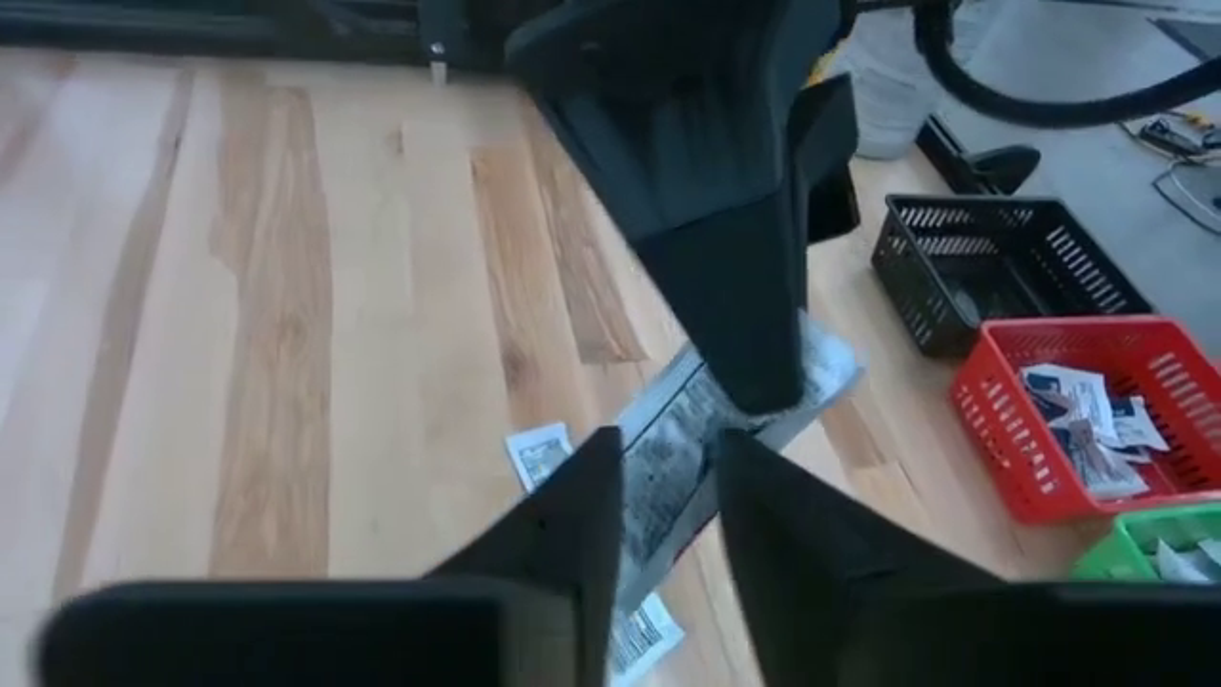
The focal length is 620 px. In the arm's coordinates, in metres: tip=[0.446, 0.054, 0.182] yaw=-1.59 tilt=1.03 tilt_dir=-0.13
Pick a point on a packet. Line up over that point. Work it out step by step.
Packet: pixel (668, 451)
Where the gripper would land: (671, 450)
Error right in the picture ≈ 0.000 m
Error up in the picture ≈ 0.000 m
Picture right, in the arm's axes = (cos(yaw), sin(yaw)) = (cos(-1.59), sin(-1.59)) = (-0.019, -1.000)
Picture up, in the arm's axes = (-sin(yaw), cos(yaw)) = (1.000, -0.019)
Move = error right * picture right + error up * picture up = 0.000 * (-0.019, -1.000) + 0.000 * (1.000, -0.019) = (0.000, 0.000) m
New position = tip + move = (0.446, 0.054) + (0.000, 0.000) = (0.446, 0.054) m
Length of the move = sqrt(0.000^2 + 0.000^2) = 0.000 m
Lined up already (within 0.02 m)? 0.000 < 0.02, so yes
